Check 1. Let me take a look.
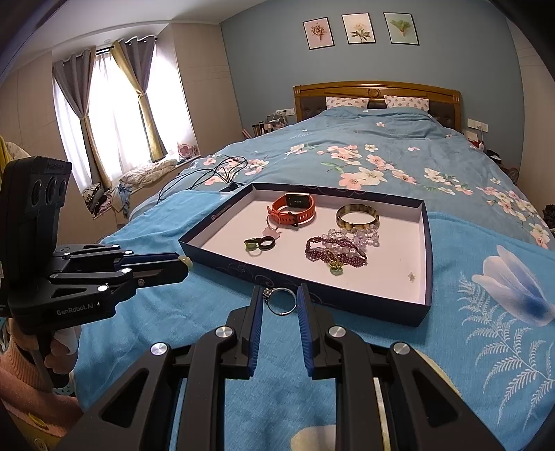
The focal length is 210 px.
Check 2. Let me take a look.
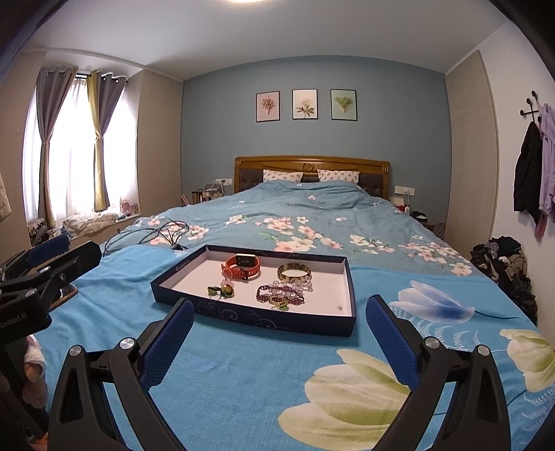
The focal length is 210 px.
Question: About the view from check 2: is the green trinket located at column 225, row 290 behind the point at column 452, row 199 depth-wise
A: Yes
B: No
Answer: B: No

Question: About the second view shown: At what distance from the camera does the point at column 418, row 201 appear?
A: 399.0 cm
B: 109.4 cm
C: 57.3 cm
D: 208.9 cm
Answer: D: 208.9 cm

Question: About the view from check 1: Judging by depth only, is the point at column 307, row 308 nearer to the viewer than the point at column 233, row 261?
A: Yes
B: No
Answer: A: Yes

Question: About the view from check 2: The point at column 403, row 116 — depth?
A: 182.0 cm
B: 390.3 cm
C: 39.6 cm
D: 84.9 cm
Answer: A: 182.0 cm

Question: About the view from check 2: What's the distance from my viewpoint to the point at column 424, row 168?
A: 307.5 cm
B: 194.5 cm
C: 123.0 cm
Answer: B: 194.5 cm

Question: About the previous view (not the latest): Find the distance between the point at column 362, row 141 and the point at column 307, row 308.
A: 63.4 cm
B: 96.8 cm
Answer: B: 96.8 cm

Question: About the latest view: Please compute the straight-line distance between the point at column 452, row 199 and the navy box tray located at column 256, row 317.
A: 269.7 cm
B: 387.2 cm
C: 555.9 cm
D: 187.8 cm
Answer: A: 269.7 cm

